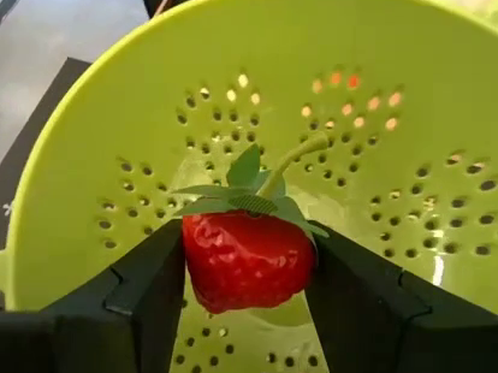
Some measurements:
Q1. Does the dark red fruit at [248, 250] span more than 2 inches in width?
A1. No.

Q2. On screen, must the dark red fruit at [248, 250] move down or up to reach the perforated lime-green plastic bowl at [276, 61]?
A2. Up.

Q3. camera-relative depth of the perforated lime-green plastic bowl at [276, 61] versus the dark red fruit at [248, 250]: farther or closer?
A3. Farther.

